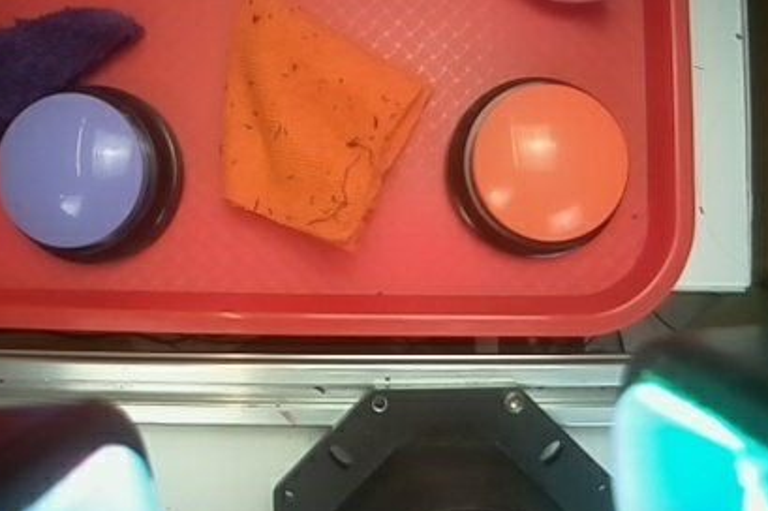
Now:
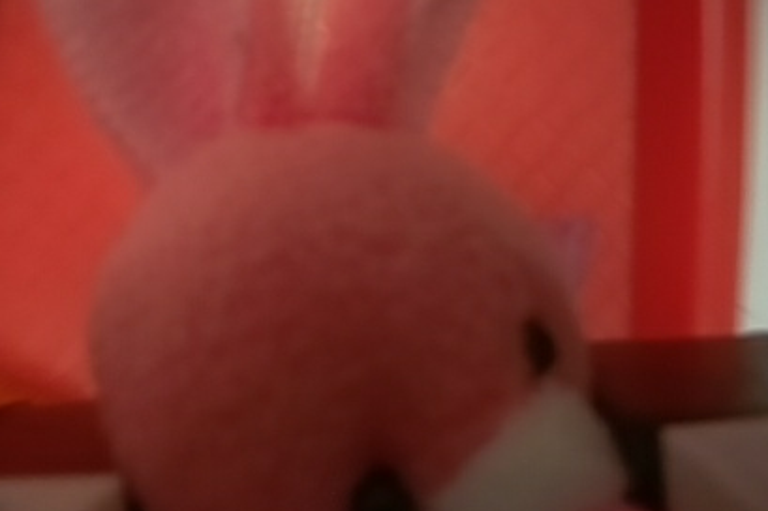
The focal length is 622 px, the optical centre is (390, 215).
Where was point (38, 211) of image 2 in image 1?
out of view
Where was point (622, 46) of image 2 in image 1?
out of view
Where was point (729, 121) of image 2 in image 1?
out of view
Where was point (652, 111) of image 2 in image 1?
out of view
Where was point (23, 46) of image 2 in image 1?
out of view
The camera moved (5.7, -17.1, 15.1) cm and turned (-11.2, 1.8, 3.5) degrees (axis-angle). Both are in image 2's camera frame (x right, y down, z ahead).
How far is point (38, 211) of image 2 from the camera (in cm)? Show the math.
Same point in image 1: out of view, so can't triangulate
Depth ≈ 12.7 cm
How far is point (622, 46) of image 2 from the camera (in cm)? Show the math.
Same point in image 1: out of view, so can't triangulate
Depth ≈ 12.8 cm
